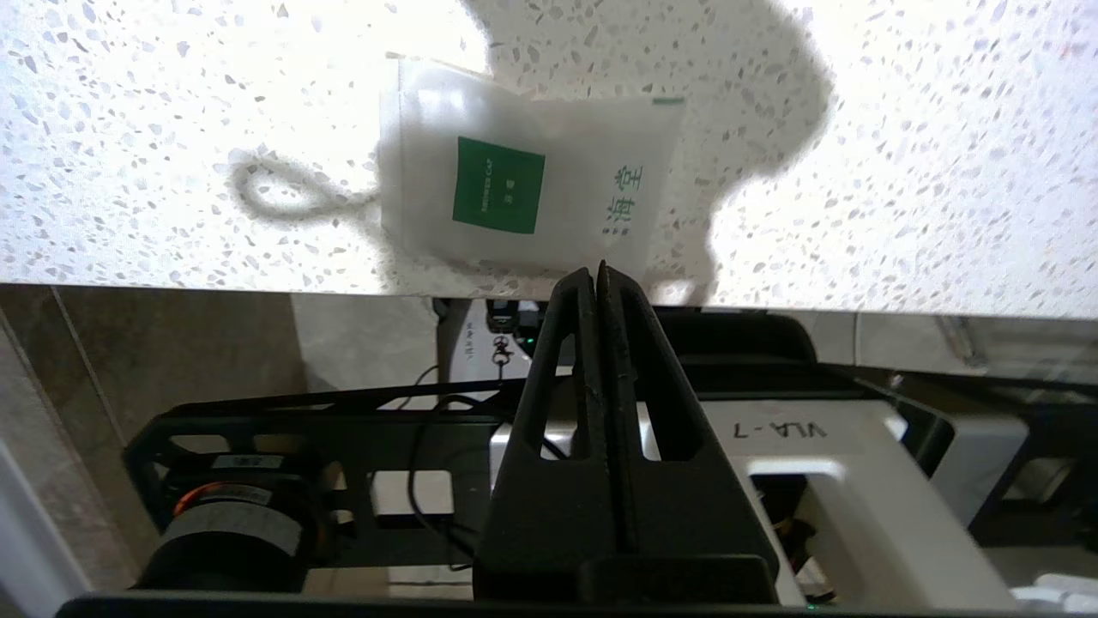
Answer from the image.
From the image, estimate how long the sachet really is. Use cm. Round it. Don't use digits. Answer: Ten centimetres.
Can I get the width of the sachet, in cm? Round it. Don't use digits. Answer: Six centimetres.
